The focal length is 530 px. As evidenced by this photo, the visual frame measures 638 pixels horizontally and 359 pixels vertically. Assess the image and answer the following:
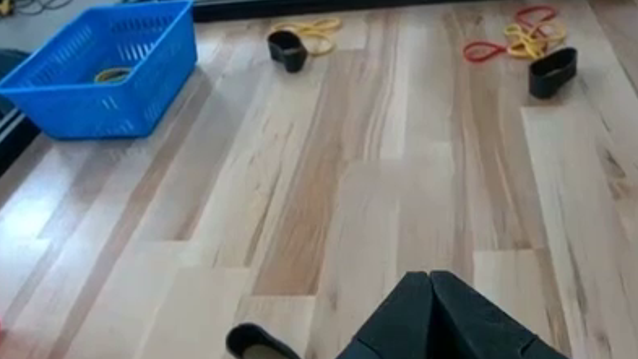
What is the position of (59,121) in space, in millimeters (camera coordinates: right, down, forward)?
(-205, -46, 449)

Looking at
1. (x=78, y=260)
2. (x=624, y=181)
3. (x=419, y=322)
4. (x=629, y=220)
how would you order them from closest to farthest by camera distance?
1. (x=419, y=322)
2. (x=629, y=220)
3. (x=624, y=181)
4. (x=78, y=260)

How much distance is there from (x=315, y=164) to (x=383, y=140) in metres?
0.05

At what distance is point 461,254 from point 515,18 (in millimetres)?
303

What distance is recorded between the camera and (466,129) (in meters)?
0.38

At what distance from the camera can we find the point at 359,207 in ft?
1.12

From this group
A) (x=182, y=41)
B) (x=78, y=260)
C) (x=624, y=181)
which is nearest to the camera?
(x=624, y=181)

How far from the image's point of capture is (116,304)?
0.32 m

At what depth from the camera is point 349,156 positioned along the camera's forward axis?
384 mm

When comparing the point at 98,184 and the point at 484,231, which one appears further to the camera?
the point at 98,184

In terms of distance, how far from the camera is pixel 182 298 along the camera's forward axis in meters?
0.31

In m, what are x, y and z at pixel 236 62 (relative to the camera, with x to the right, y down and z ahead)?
(-0.078, -0.113, 0.530)

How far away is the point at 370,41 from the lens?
0.51 metres

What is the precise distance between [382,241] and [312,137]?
12.6cm

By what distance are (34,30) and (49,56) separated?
3.10 metres

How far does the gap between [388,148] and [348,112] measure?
6.1 cm

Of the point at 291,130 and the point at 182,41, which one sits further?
the point at 182,41

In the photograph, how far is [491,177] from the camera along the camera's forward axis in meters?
0.34

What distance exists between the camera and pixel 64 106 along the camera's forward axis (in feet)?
1.42

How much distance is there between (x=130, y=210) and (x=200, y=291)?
10.3 cm

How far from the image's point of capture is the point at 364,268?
0.987 feet

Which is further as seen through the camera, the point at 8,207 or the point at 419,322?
the point at 8,207

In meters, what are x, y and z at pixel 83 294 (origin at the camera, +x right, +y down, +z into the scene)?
(-0.139, 0.070, 0.330)
